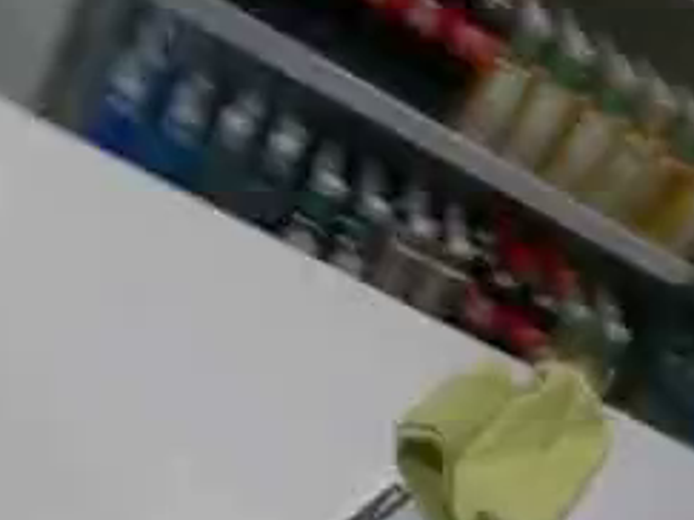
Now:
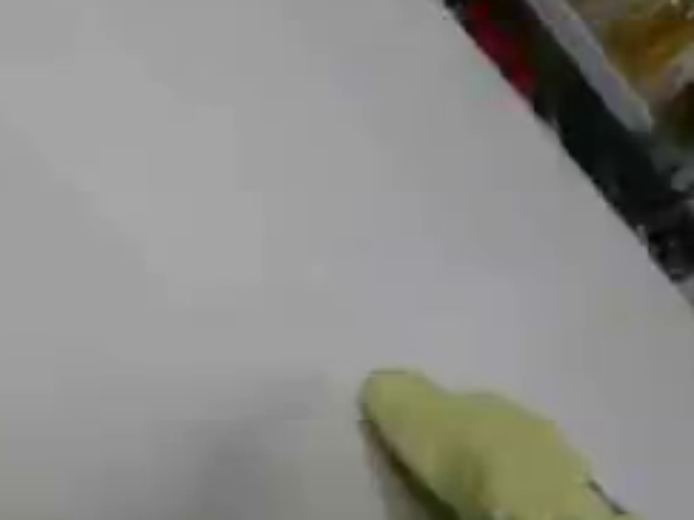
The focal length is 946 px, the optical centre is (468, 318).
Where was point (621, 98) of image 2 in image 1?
[658, 260]
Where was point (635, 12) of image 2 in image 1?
[641, 186]
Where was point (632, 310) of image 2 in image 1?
[679, 514]
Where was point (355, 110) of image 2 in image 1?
[380, 473]
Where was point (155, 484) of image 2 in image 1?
out of view
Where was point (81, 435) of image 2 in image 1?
out of view
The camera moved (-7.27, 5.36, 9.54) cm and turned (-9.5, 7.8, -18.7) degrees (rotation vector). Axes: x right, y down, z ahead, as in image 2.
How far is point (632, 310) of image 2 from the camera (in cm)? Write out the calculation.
Match in image 1: (679, 514)
Lens distortion: small
Corrected for the turn = (679, 514) rotated by (9.5, -7.8, 18.7) degrees = (500, 389)
Parallax in x = 500 - 632 = -132 px
Pixels from centre = 500 - 468 = 32 px
Depth = (focal length * move right - pixels from centre * move ahead) / parallax = (946 * (-7.27) - 32 * 9.54) / (-132) = (-6877.42 - 305.28) / (-132) = -7182.7 / (-132) = 54.4 cm
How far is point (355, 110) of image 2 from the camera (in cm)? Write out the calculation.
Match in image 1: (380, 473)
Lens distortion: small
Corrected for the turn = (380, 473) rotated by (9.5, -7.8, 18.7) degrees = (231, 261)
Parallax in y = 261 - 110 = 151 px
Pixels from centre = 261 - 318 = -57 px
Depth = (focal length * move down - pixels from centre * move ahead) / parallax = (946 * 5.36 - (-57) * 9.54) / 151 = (5070.56 - (-543.78)) / 151 = 5614.34 / 151 = 37.2 cm
